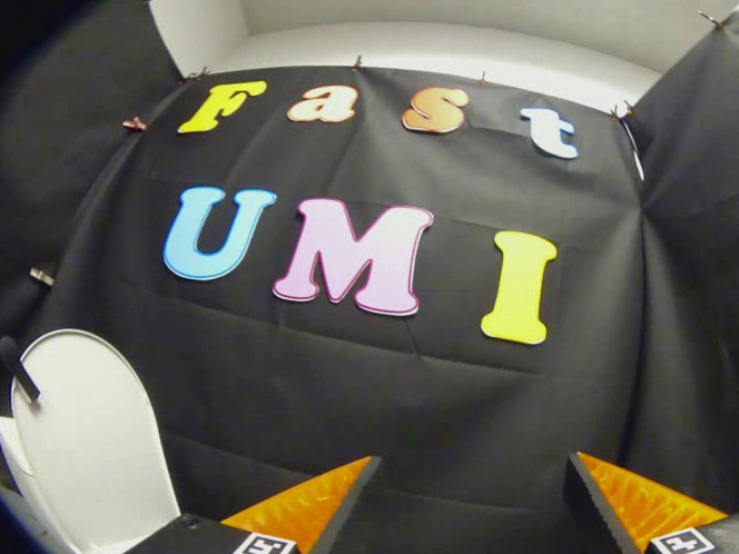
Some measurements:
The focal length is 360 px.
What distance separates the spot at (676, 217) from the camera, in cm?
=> 73.2 centimeters
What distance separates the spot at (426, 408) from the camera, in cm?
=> 72.9 centimeters
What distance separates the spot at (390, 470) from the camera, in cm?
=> 68.2 centimeters
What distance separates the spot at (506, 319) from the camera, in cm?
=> 79.0 centimeters
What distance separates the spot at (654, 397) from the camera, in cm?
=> 59.7 centimeters
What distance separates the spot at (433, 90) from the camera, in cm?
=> 119.7 centimeters
